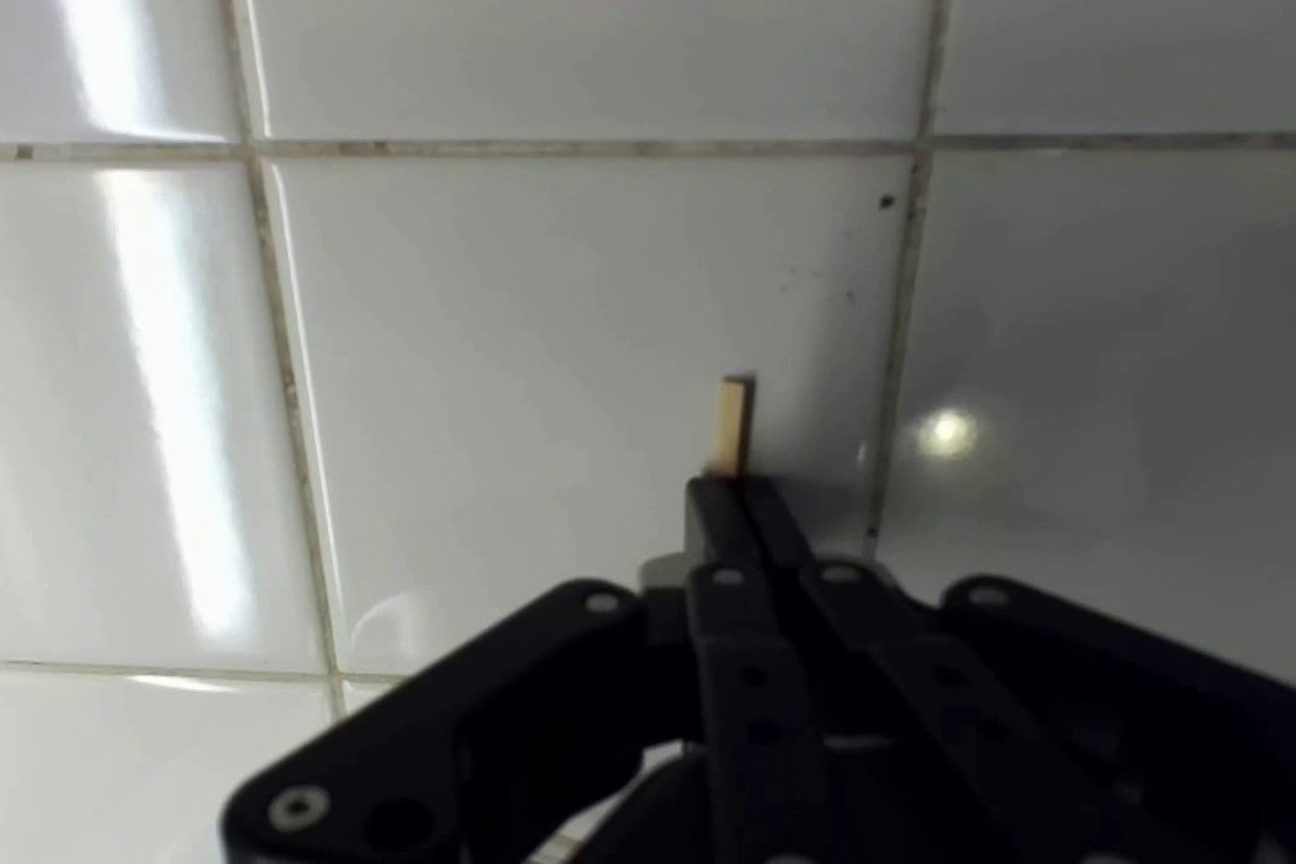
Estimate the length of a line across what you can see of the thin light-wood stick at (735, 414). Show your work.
Physical span ~ 2.0 cm
Edges: (725, 476), (742, 374)
Span in the image = sqrt((742 - 725)**2 + (476 - 374)**2) = 103 px
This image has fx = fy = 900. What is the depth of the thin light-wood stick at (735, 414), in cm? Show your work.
Distance from the camera = focal length * physical span / span in the image = 900 * 2.0 / 103 = 17.5 cm
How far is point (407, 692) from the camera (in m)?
0.103
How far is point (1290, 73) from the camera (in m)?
0.137
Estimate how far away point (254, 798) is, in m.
0.087
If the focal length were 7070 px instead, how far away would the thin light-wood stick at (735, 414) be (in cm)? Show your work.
Distance from the camera = focal length * physical span / span in the image = 7070 * 2.0 / 103 = 137.3 cm
